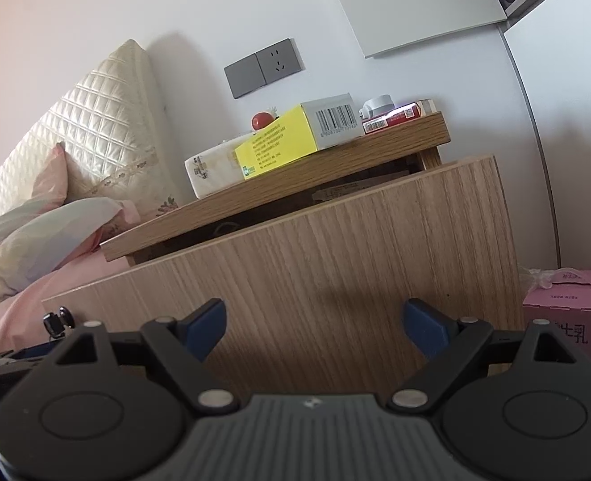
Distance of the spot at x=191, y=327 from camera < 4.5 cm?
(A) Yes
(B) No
B

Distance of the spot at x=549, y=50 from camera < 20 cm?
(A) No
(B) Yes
A

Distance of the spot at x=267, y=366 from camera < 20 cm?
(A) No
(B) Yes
B

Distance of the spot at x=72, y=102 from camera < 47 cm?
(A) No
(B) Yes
A

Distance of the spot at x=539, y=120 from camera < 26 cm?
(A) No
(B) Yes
A

